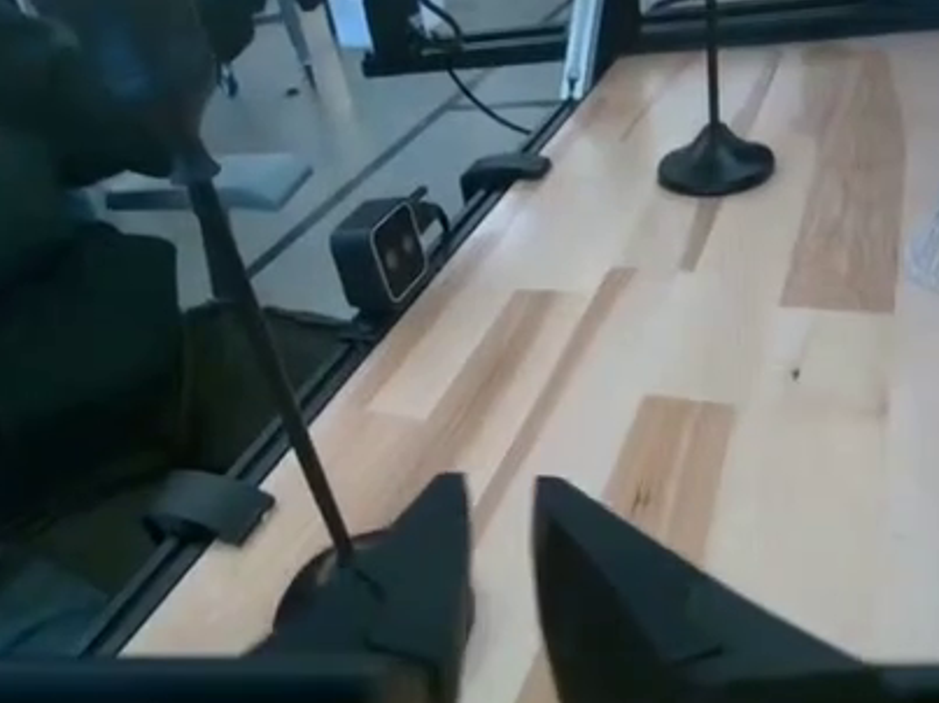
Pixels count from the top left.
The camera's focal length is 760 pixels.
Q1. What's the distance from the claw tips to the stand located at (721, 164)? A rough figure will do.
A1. about 41 cm

